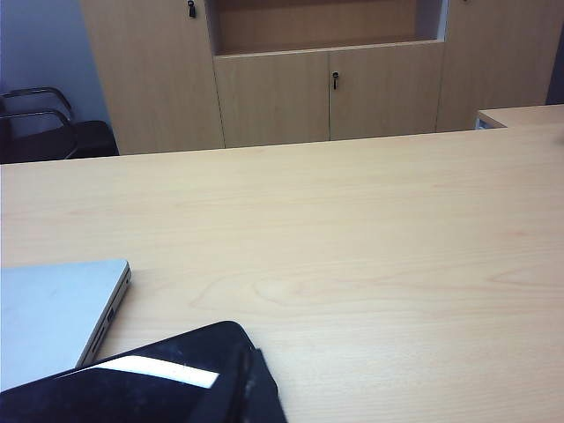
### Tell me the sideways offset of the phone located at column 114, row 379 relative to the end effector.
10.2 centimeters left

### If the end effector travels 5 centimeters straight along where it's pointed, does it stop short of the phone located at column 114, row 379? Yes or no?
Yes

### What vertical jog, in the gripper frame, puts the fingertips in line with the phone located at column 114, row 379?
14.2 centimeters down

